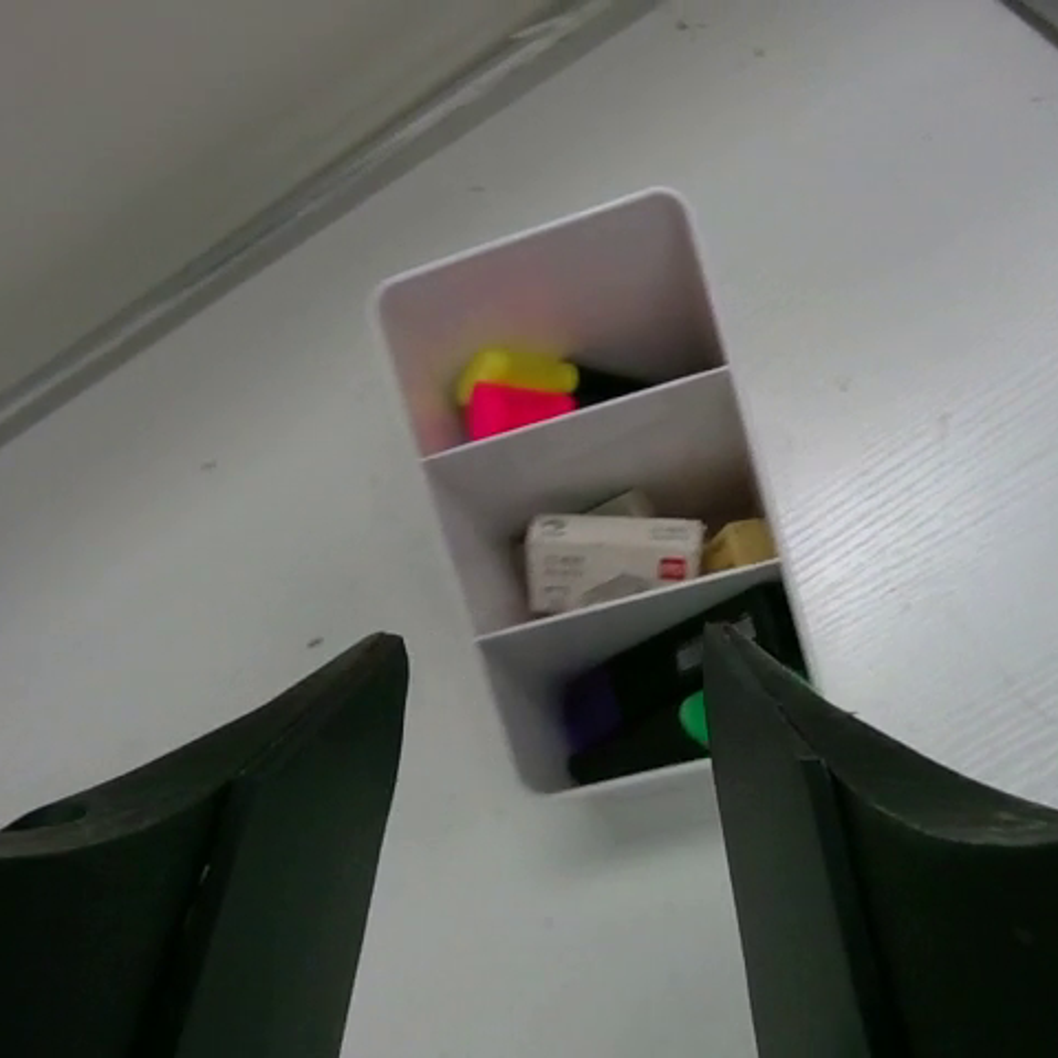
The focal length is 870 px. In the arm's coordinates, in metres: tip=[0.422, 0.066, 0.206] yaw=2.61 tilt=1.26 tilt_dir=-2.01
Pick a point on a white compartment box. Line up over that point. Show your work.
White compartment box: pixel (602, 285)
Spot straight below the gripper: (674, 743)
Offset right in the picture ≈ -0.009 m
Offset up in the picture ≈ 0.132 m
Picture right, in the arm's axes = (cos(yaw), sin(yaw)) = (cos(2.61), sin(2.61)) = (-0.862, 0.507)
Picture up, in the arm's axes = (-sin(yaw), cos(yaw)) = (-0.507, -0.862)
Move = offset right × picture right + offset up × picture up = -0.009 × (-0.862, 0.507) + 0.132 × (-0.507, -0.862) = (-0.059, -0.118) m
New position = tip + move = (0.422, 0.066) + (-0.059, -0.118) = (0.363, -0.052) m
Length of the move = √((-0.059)² + (-0.118)²) = 0.132 m
Lined up already (within 0.02 m)? 0.132 ≥ 0.02, so no
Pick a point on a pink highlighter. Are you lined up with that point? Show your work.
Pink highlighter: pixel (499, 408)
Spot straight below the gripper: (674, 743)
Offset right in the picture ≈ -0.044 m
Offset up in the picture ≈ 0.098 m
Picture right, in the arm's axes = (cos(yaw), sin(yaw)) = (cos(2.61), sin(2.61)) = (-0.862, 0.507)
Picture up, in the arm's axes = (-sin(yaw), cos(yaw)) = (-0.507, -0.862)
Move = offset right × picture right + offset up × picture up = -0.044 × (-0.862, 0.507) + 0.098 × (-0.507, -0.862) = (-0.012, -0.107) m
New position = tip + move = (0.422, 0.066) + (-0.012, -0.107) = (0.410, -0.041) m
Length of the move = √((-0.012)² + (-0.107)²) = 0.108 m
Lined up (within 0.02 m)? 0.108 ≥ 0.02, so no
